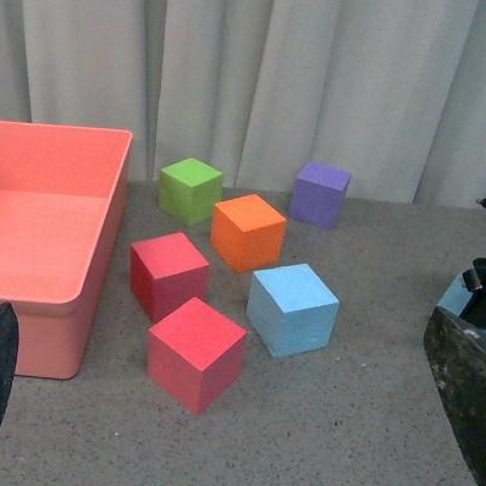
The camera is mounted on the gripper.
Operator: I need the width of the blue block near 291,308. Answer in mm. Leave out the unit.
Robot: 87
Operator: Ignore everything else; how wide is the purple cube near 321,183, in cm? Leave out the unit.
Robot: 6.3
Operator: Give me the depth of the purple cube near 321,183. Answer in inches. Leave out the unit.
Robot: 24.7
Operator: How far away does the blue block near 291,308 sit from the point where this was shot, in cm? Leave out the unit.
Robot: 43.0
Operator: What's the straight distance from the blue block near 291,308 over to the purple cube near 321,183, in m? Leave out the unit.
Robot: 0.252
